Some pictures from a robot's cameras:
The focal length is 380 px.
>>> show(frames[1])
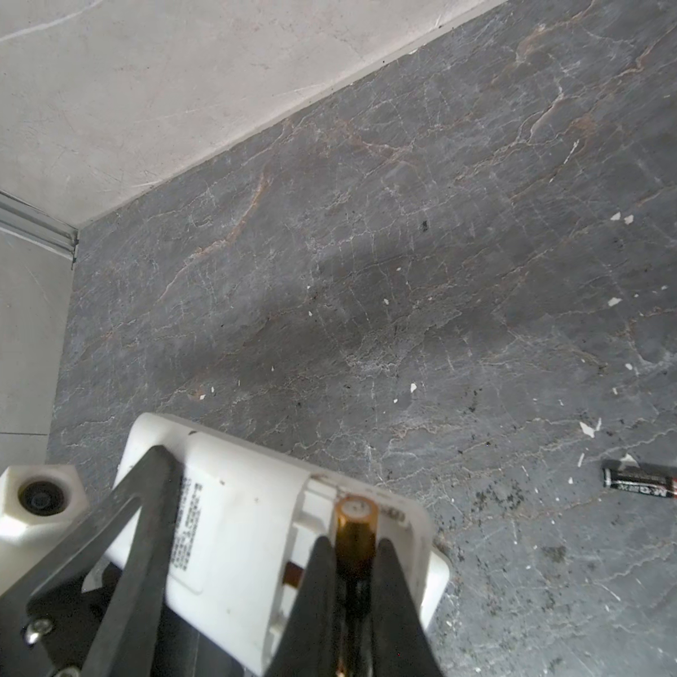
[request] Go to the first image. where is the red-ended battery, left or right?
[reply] right
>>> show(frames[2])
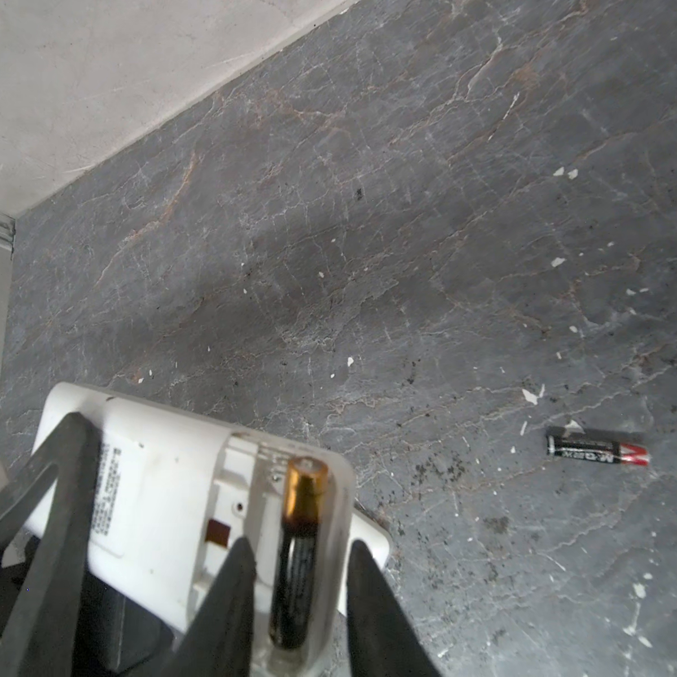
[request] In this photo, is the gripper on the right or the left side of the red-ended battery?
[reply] left
